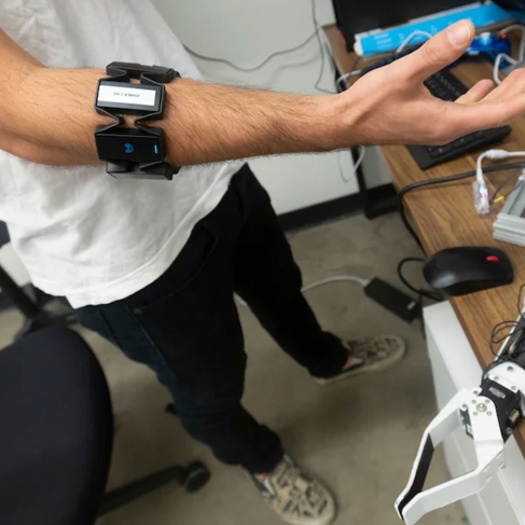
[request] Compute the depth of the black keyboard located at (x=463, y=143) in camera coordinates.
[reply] 111.4 centimetres
